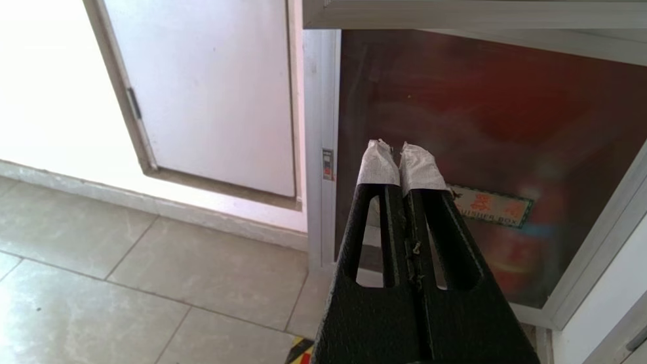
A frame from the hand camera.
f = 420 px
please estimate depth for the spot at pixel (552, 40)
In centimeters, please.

about 60.8 cm

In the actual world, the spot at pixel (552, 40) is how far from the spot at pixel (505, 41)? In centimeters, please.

about 7.0 cm

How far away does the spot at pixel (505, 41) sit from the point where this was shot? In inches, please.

about 24.9 in

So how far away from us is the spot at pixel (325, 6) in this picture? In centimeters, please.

about 46.2 cm

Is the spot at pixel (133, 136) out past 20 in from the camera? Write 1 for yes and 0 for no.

1

